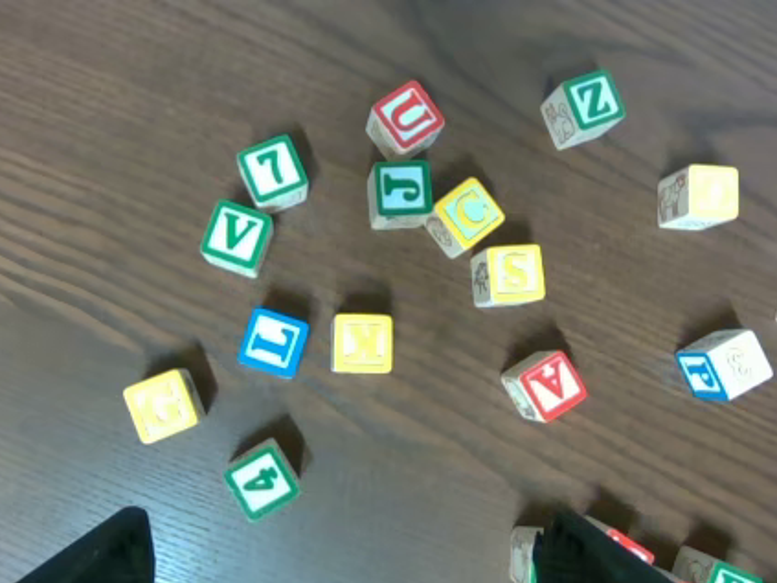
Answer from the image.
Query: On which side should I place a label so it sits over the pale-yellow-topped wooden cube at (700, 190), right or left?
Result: right
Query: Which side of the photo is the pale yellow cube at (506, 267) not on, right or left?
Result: left
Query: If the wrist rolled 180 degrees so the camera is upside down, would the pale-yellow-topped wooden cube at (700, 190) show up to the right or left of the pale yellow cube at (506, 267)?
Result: left
